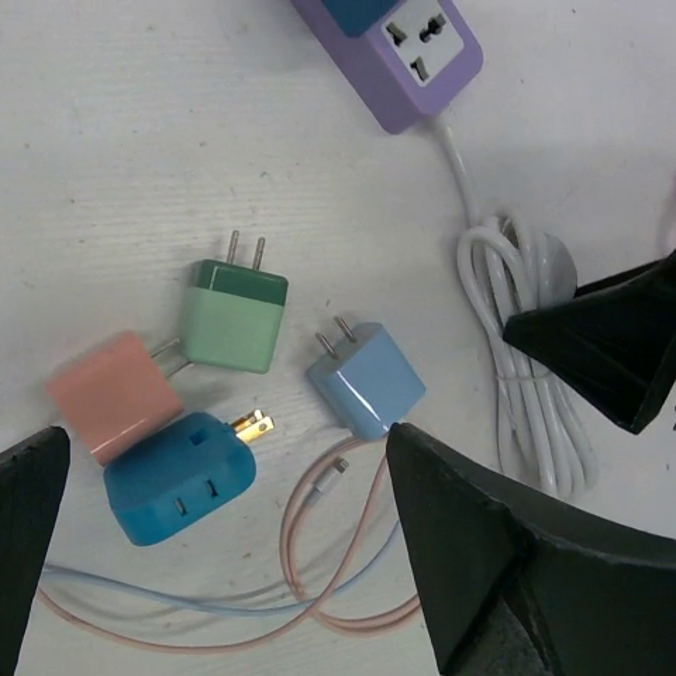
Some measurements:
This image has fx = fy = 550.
### Suppose someone rolled the strip directly at the green adapter. Would it head toward the left or right of the photo?
a: left
b: right
a: left

### For someone standing across from the camera and looking straight back at it, is the green adapter to the right or left of the strip?
a: left
b: right
b: right

